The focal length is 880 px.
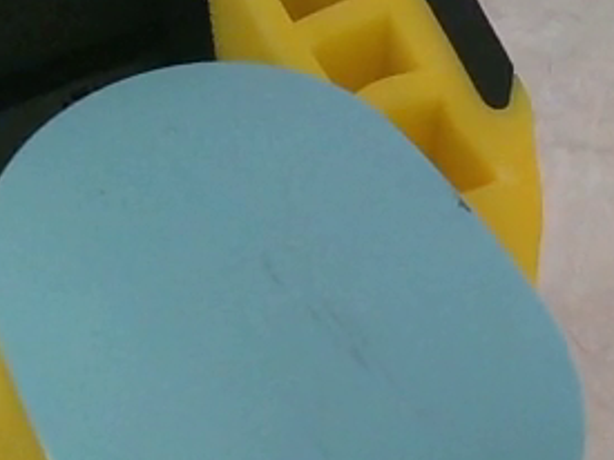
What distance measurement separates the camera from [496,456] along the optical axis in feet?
0.209

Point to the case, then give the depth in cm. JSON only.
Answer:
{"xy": [277, 378], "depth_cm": 6.8}

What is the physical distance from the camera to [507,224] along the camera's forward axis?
9.4 centimetres

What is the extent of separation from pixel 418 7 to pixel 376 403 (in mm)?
50

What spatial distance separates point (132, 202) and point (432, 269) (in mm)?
26

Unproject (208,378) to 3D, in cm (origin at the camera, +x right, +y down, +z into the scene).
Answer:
(-0.7, 1.1, 6.8)

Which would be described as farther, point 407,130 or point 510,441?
point 407,130

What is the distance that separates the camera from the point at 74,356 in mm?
70

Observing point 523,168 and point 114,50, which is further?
point 114,50

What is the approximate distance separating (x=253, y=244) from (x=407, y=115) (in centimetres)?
3.0

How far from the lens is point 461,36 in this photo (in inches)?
3.90

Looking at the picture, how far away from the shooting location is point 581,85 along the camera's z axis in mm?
499

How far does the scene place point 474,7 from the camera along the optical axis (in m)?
0.101

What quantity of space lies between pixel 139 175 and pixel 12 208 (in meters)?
0.011

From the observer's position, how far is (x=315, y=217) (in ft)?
0.250

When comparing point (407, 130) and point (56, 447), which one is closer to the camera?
point (56, 447)

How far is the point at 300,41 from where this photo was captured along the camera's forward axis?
0.312 feet

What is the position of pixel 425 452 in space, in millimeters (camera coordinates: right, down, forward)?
(9, 17, 64)
